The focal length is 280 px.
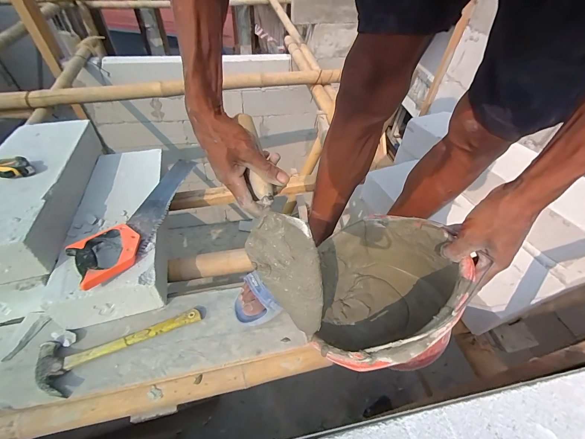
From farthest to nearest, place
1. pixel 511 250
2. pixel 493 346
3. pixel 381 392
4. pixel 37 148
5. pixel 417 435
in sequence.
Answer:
pixel 381 392 > pixel 37 148 > pixel 493 346 > pixel 511 250 > pixel 417 435

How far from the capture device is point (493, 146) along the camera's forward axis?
38.1 cm

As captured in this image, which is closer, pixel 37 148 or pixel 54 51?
pixel 37 148

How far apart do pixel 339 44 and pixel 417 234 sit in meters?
1.805

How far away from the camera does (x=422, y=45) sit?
372mm

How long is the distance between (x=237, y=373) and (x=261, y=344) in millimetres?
68

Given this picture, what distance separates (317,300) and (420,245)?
0.651ft

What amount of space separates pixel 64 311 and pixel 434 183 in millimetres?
726

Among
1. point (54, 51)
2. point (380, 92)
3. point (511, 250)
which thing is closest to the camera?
point (511, 250)

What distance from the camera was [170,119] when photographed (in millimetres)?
2000

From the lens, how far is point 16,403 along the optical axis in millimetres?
488

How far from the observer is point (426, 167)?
1.633 ft

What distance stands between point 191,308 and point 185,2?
545 mm

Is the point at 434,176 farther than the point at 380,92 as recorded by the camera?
Yes

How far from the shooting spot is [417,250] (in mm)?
460

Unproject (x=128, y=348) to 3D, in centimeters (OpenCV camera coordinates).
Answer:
(-31.9, 25.3, 54.9)

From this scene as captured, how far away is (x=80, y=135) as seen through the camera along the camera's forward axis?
825mm

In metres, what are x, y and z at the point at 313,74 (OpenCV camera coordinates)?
(0.115, -0.774, 1.506)

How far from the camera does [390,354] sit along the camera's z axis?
1.067ft

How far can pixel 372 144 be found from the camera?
1.559ft

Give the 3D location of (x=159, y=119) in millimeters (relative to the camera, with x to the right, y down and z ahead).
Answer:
(-925, -696, 1950)

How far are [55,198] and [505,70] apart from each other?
0.843 m
